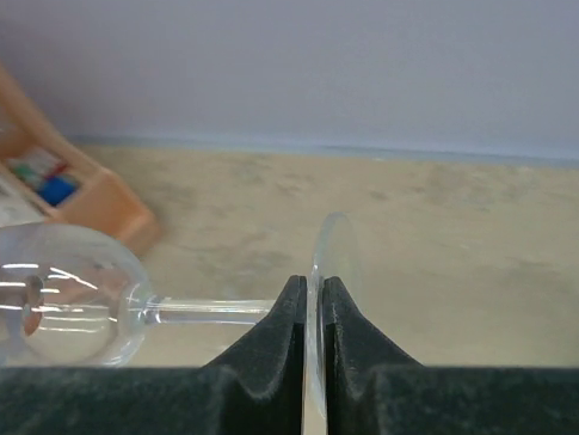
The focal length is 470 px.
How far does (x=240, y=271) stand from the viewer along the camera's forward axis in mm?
598

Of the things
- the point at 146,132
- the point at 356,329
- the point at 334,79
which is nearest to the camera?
the point at 356,329

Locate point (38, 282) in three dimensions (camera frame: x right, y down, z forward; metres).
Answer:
(-0.091, 0.024, 0.174)

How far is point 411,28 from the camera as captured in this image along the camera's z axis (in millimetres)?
553

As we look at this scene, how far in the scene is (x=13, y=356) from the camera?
6.71 inches

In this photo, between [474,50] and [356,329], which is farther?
[474,50]

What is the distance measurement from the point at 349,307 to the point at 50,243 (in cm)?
12.7

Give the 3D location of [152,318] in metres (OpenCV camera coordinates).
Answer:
(-0.052, 0.039, 0.182)

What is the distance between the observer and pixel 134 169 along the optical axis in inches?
29.34

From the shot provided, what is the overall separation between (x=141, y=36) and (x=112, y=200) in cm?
22.2

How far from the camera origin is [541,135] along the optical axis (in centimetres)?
62.4

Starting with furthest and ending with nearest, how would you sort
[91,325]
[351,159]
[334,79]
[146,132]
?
1. [146,132]
2. [351,159]
3. [334,79]
4. [91,325]

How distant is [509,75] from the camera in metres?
0.570

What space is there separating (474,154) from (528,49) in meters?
0.161

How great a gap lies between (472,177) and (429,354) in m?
0.265

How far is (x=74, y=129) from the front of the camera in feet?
2.713

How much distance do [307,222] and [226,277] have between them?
12.8cm

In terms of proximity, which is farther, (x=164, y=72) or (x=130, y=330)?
(x=164, y=72)

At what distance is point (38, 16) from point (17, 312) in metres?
0.623

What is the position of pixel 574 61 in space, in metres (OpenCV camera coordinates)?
(0.337, -0.185, 0.536)

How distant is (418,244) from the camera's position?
0.580m

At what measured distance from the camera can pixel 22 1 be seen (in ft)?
2.123

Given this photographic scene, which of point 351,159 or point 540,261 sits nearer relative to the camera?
point 540,261
